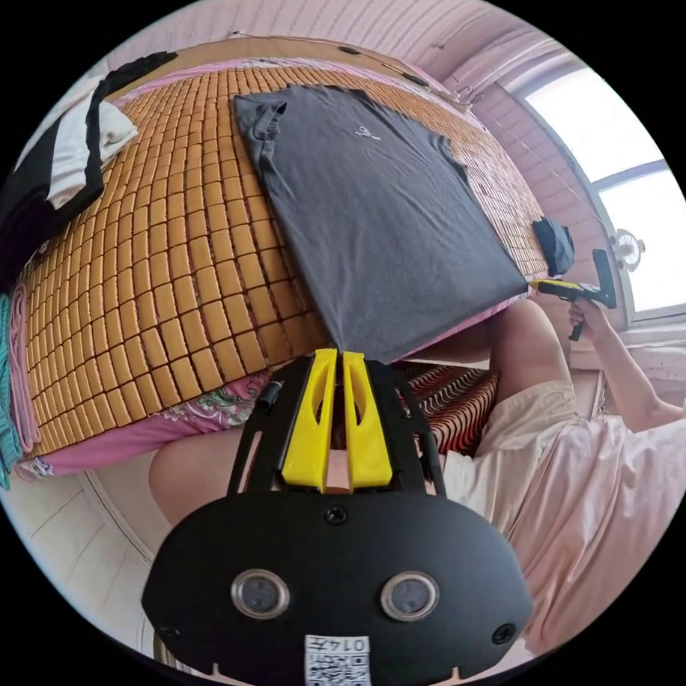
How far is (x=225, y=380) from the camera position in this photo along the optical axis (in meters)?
0.21

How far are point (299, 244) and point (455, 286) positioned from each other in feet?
0.90

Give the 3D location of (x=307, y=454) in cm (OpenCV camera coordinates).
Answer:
(-1.2, 3.8, 6.5)

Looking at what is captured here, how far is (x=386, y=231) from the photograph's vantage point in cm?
29.7

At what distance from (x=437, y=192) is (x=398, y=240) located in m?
0.22

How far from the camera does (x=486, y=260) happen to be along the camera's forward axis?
391 millimetres

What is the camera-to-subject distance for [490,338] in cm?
53.1

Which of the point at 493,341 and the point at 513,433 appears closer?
the point at 513,433

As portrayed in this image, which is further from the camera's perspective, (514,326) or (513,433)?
(514,326)

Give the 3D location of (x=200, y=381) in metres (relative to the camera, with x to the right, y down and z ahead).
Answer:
(-0.155, 0.041, 0.196)

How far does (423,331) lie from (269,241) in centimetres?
25.3

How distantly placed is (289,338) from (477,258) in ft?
1.37

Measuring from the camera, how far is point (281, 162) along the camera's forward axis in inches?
9.71

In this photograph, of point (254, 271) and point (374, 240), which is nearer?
point (254, 271)

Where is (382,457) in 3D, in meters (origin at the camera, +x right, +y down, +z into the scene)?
(0.013, 0.039, 0.065)

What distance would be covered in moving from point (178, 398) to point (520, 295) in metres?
0.82

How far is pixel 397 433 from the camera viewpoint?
0.241 feet

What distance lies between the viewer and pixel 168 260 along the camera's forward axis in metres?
0.19

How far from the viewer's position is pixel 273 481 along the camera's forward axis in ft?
0.19

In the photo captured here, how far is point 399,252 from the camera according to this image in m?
0.30

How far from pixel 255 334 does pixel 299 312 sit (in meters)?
0.06

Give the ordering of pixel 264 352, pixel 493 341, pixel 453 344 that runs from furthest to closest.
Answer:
pixel 453 344 → pixel 493 341 → pixel 264 352

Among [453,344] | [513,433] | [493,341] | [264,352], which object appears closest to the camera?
[264,352]
